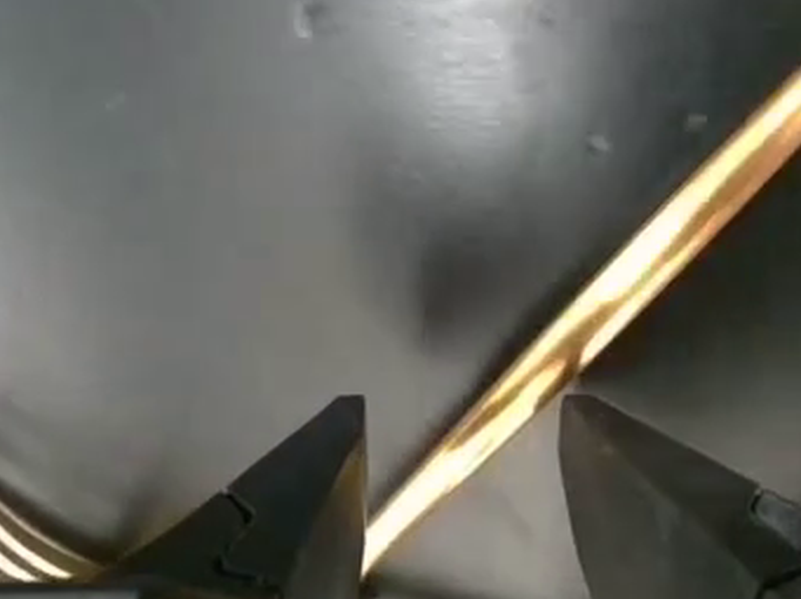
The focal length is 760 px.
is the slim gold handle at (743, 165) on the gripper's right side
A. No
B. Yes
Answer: B
